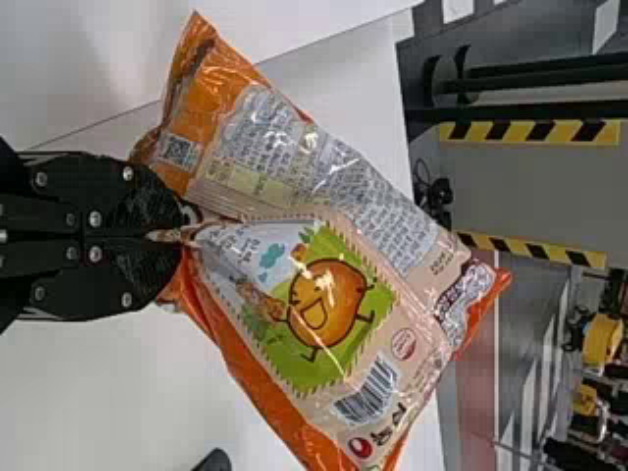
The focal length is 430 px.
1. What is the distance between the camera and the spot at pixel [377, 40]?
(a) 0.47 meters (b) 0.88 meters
(a)
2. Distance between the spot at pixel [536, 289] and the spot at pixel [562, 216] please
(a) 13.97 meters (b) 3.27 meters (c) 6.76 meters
(b)
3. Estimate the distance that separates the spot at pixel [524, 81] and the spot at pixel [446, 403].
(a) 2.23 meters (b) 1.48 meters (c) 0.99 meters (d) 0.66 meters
(a)
